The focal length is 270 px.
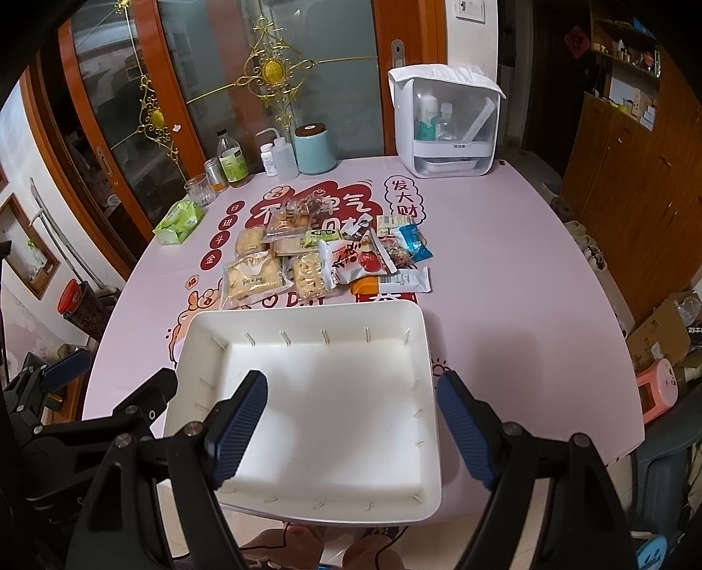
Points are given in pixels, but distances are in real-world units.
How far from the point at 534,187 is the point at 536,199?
1.952m

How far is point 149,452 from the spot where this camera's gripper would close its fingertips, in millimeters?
102

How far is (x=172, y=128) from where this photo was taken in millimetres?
592

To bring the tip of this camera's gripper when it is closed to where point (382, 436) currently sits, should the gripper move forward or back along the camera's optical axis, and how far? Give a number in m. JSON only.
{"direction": "forward", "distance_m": 0.172}

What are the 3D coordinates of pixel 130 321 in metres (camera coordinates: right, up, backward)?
(-0.514, -0.046, -0.464)

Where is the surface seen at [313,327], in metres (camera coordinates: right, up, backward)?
(-0.053, -0.035, -0.358)

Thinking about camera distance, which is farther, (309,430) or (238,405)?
(309,430)

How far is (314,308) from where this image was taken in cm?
32.8

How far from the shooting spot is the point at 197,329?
340 mm

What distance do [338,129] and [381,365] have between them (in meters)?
0.715

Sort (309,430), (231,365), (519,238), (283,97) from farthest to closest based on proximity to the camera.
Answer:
(283,97)
(519,238)
(231,365)
(309,430)

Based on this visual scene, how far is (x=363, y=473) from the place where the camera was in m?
0.276

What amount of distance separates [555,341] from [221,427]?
0.458 metres

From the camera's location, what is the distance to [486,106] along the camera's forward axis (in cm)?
46.4

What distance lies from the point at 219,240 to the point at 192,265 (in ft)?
0.295

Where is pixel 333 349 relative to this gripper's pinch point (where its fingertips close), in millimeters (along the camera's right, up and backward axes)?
(-28, -32, -252)

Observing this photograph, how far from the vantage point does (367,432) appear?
30.7 centimetres

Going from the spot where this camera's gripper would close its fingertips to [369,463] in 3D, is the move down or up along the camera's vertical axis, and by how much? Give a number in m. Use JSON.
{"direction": "down", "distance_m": 0.160}

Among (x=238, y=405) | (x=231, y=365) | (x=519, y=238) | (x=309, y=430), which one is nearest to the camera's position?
(x=238, y=405)

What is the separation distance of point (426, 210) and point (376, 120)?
386 millimetres

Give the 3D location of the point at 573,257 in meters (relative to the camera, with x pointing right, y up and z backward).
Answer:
(0.484, 0.096, -0.433)

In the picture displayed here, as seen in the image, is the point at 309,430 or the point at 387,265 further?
the point at 387,265

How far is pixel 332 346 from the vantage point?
1.257ft

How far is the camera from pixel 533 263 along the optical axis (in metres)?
0.436

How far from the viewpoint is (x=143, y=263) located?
1.920 feet

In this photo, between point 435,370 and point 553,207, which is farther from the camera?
point 553,207

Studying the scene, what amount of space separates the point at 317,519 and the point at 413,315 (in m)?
0.252
